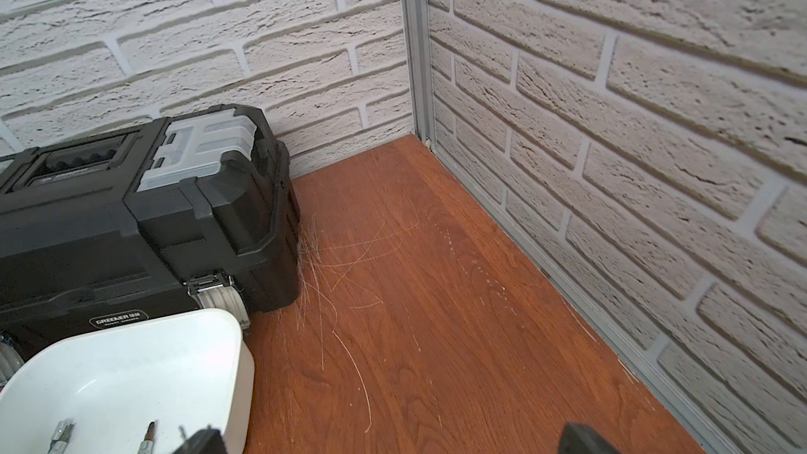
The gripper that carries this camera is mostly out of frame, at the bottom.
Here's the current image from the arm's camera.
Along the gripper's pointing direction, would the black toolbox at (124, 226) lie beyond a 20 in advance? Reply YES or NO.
NO.
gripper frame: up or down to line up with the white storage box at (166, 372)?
down
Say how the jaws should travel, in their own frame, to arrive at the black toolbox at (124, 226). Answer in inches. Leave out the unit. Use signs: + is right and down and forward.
-9.9, 1.7, 9.3
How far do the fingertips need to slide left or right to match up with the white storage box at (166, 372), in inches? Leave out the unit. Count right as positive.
-10.3
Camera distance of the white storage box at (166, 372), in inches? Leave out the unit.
15.8
